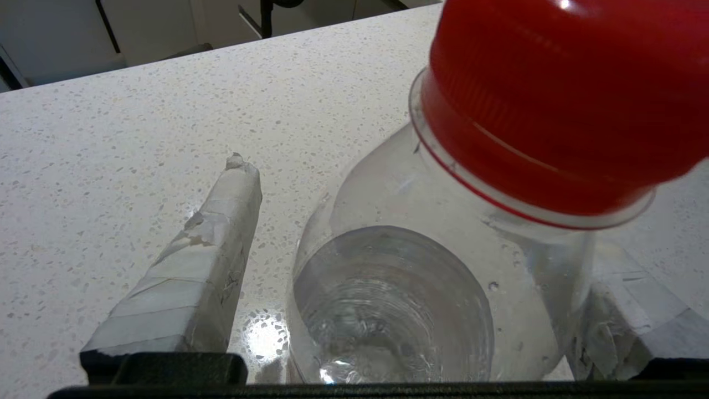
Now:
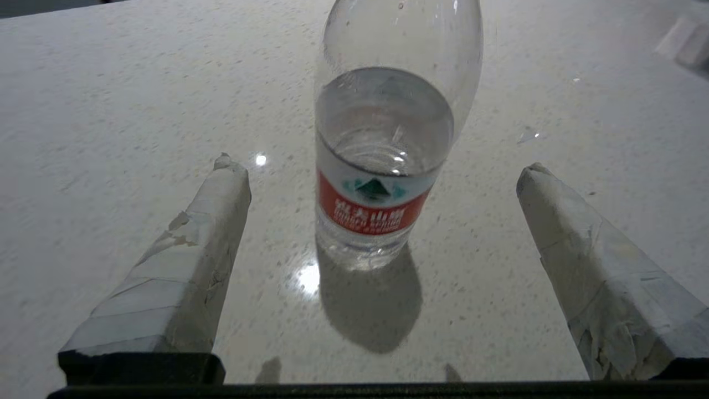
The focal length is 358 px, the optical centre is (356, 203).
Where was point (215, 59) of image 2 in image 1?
[110, 168]
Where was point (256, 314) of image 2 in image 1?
out of view
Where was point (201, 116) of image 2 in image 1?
[92, 259]
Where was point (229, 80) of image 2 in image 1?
[131, 197]
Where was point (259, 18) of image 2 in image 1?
[170, 105]
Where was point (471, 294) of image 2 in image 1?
out of view
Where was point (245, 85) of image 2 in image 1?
[155, 202]
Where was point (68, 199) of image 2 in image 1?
out of view
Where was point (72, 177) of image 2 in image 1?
out of view
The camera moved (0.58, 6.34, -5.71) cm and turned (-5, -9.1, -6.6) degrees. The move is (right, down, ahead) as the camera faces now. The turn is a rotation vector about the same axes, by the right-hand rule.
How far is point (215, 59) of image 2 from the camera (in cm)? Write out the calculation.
Match in image 1: (110, 168)
Lens distortion: small
Corrected for the turn = (110, 168) rotated by (5, 9.1, 6.6) degrees = (190, 118)
Parallax in y = 118 − 59 = 59 px
Pixels from centre = 118 − 203 = -85 px
Depth = (focal length × move down − pixels from centre × move ahead) ÷ parallax = (358 × 6.34 − (-85) × (-5.71)) ÷ 59 = (2269.72 − 485.35) ÷ 59 = 1784.37 ÷ 59 = 30.2 cm
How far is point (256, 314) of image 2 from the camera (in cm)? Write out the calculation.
Match in image 1: out of view, so can't triangulate
Depth by eye ≈ 20.1 cm
